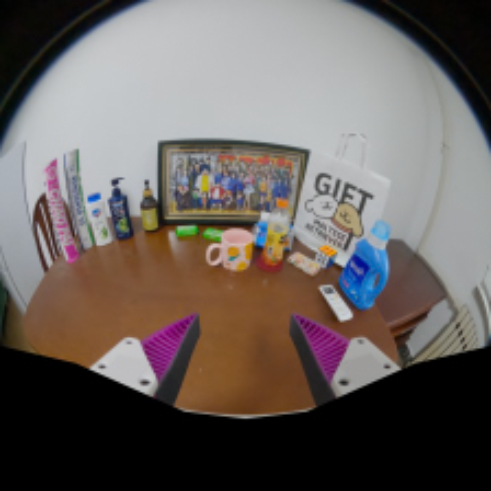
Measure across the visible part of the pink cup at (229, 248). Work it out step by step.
Actual size: about 11.7 cm
Opposite edges: (229, 231), (229, 268)
Size in pixels = 268 - 231 = 37 px
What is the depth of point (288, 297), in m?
0.50
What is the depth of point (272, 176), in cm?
75.7
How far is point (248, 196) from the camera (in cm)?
77.3
